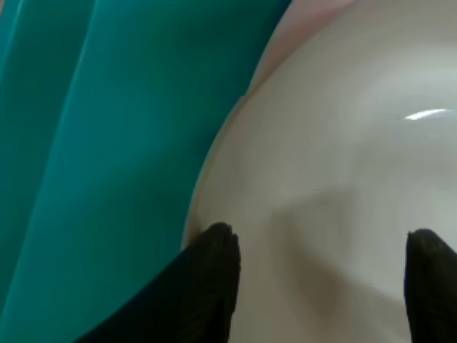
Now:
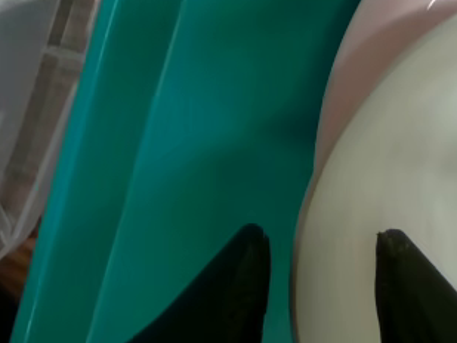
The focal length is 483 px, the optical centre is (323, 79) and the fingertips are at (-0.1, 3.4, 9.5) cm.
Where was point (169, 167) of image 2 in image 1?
[75, 195]
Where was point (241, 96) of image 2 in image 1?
[153, 120]
